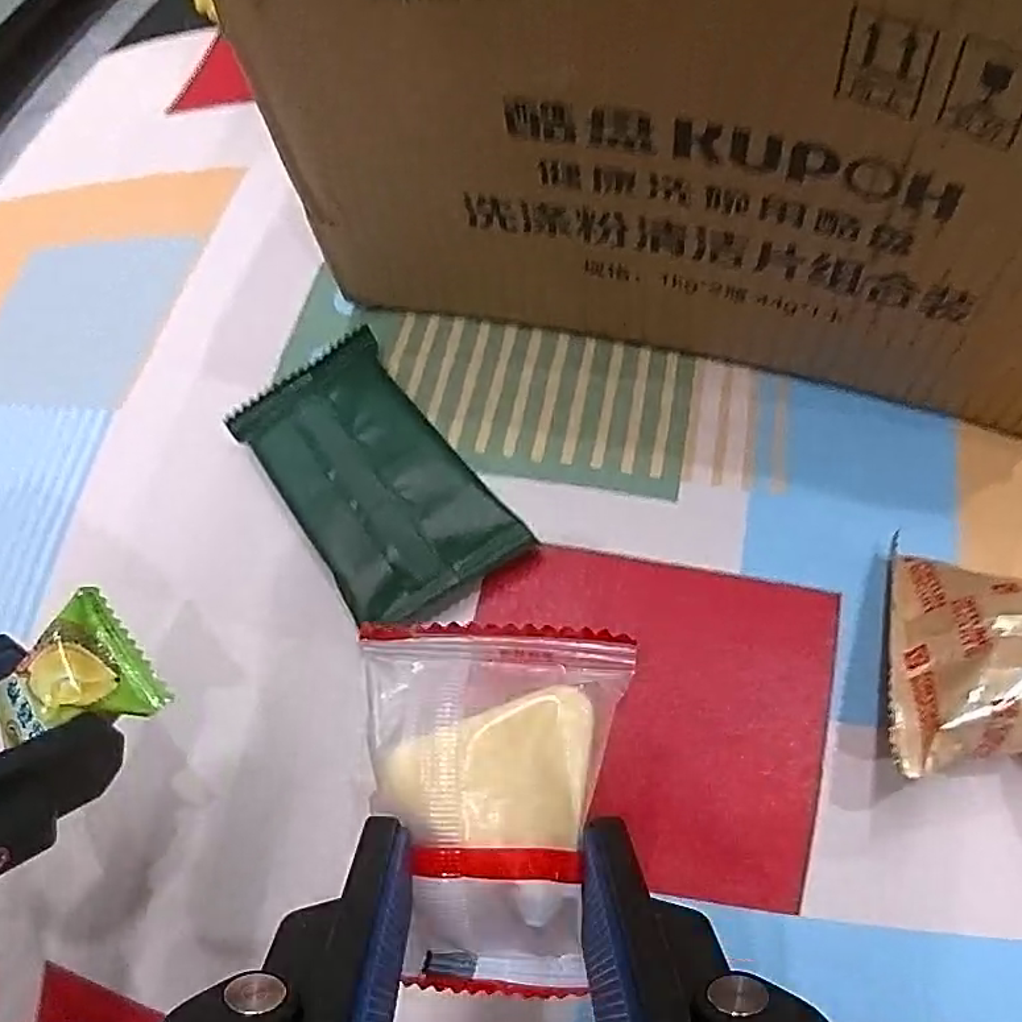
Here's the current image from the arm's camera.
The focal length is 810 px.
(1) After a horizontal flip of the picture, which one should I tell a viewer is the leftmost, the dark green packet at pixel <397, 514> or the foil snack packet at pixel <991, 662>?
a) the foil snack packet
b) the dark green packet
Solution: a)
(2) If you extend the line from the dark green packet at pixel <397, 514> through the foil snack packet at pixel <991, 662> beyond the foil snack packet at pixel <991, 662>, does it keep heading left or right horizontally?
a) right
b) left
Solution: a)
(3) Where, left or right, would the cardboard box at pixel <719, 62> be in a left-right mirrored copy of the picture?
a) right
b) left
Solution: b)
